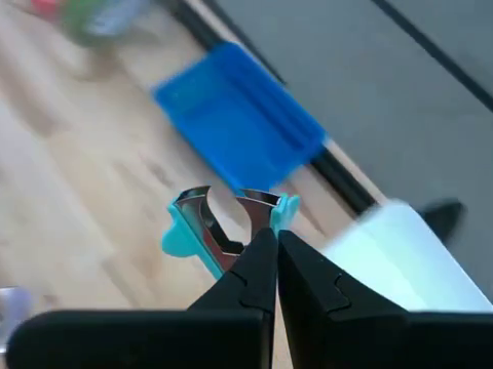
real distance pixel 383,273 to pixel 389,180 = 3.6 feet
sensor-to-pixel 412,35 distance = 5.4 feet
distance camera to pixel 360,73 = 5.0 feet
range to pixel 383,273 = 1.2 feet
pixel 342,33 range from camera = 5.2 feet
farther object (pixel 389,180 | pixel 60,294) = pixel 389,180
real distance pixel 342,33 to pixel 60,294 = 5.4 feet
